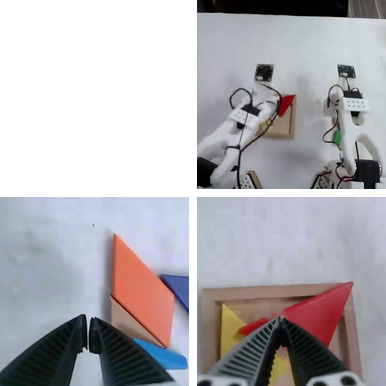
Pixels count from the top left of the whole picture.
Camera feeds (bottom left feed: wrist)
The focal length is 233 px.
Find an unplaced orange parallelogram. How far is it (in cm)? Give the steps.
Location: (141, 293)
Endpoints: (124, 307), (156, 276)
Span in pixels = √((156 − 124)² + (307 − 276)²) = 45 px
Real span ≈ 2.5 cm
Depth = focal length × real span / span in pixels = 233 × 2.5 / 45 = 12.9 cm
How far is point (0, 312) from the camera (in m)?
0.15
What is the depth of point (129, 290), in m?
0.13
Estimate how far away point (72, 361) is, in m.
0.11
